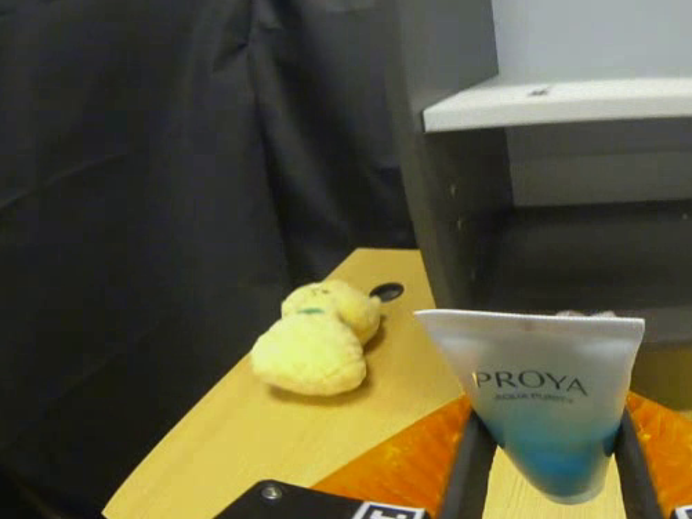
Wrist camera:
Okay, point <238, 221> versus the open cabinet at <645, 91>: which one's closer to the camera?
The open cabinet at <645, 91>

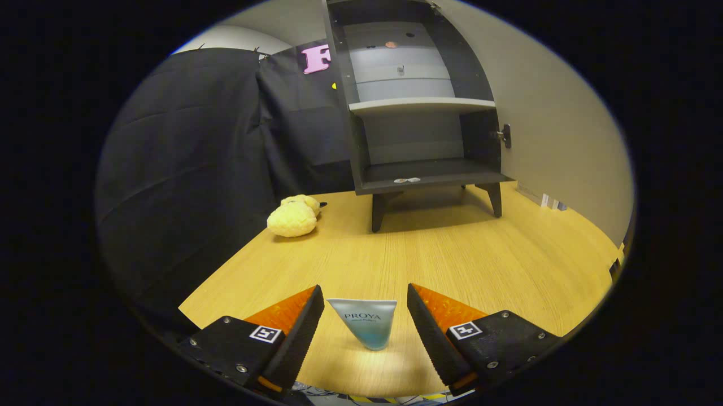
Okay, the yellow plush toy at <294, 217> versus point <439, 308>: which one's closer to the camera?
Point <439, 308>

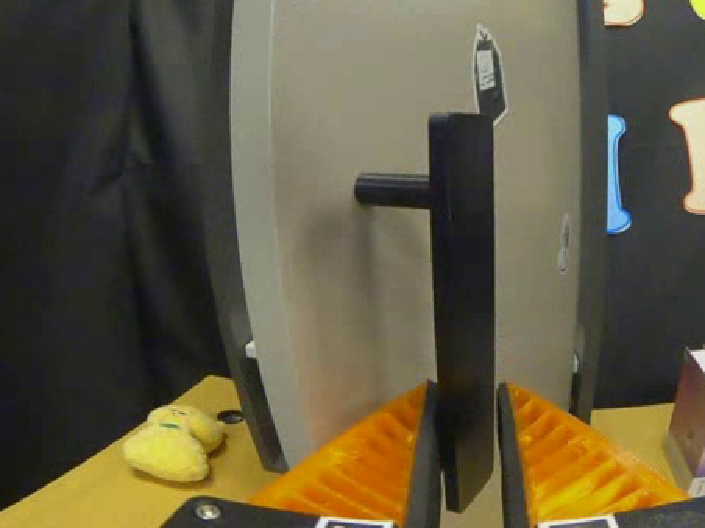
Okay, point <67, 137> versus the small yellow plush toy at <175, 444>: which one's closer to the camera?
The small yellow plush toy at <175, 444>

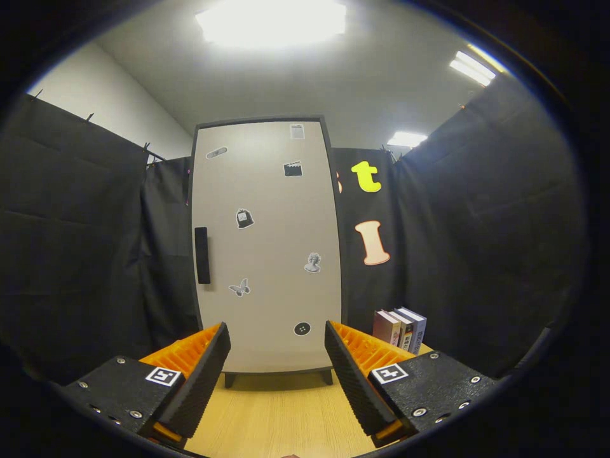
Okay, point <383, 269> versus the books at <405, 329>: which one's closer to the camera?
The books at <405, 329>

